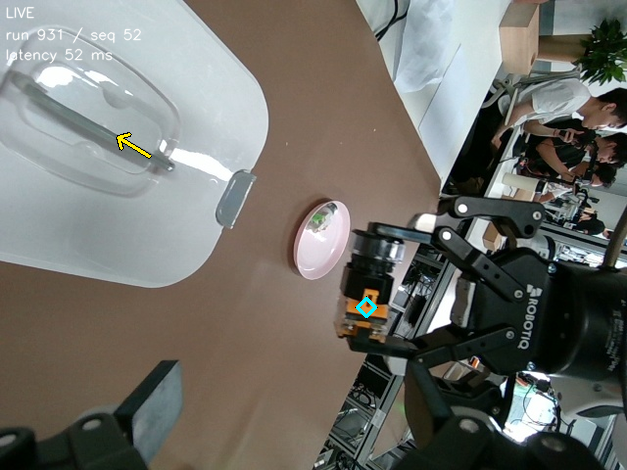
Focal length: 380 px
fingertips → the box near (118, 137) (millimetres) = 229
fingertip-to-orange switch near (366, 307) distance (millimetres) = 85
